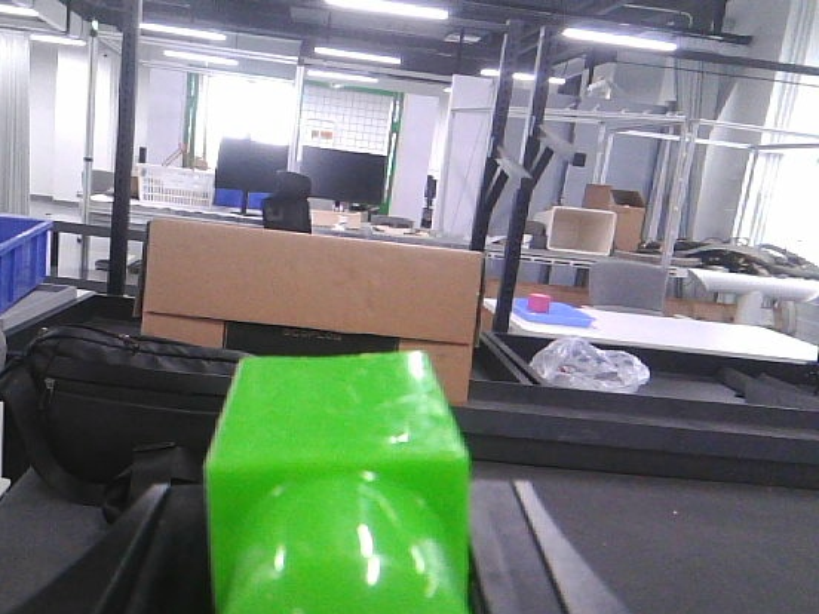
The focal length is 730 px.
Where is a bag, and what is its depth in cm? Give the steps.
Pixel: (114, 411)
Opposite edges: (94, 503), (123, 333)
Size in pixels = √((123 − 94)² + (503 − 333)²) = 172 px
Actual size ≈ 19.0 cm
Distance from the camera = focal length × actual size ÷ size in pixels = 730 × 19.0 ÷ 172 = 80.6 cm
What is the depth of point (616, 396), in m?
1.26
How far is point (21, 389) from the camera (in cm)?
79.2
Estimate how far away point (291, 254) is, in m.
0.96
